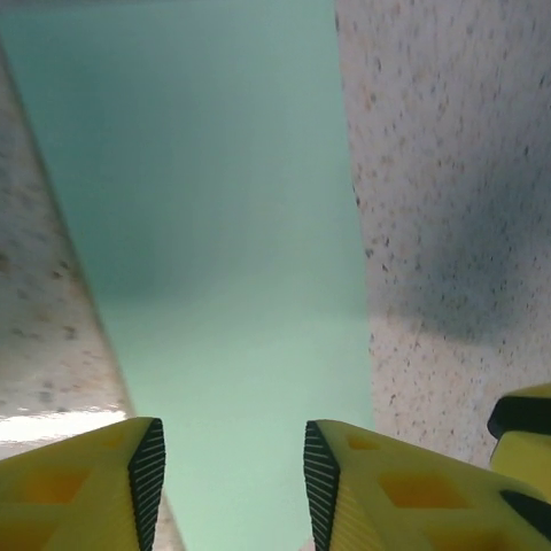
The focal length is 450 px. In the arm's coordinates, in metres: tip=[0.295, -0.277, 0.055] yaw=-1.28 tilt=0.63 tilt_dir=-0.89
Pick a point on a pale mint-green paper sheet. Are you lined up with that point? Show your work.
Pale mint-green paper sheet: at (188, 119)
Going straight down, the gripper lands at: (149, 363)
Error right in the image ≈ 0.014 m
Error up in the image ≈ 0.067 m
Image right, in the arm's axes = (cos(yaw), sin(yaw)) = (cos(-1.28), sin(-1.28)) = (0.287, -0.958)
Image up, in the arm's axes = (-sin(yaw), cos(yaw)) = (0.958, 0.287)
Move = error right × image right + error up × image up = 0.014 × (0.287, -0.958) + 0.067 × (0.958, 0.287) = (0.068, 0.006) m
Target = tip + move = (0.295, -0.277) + (0.068, 0.006) = (0.363, -0.271) m
Length of the move = √(0.068² + 0.006²) = 0.068 m
Lined up (within 0.02 m)? 0.068 ≥ 0.02, so no
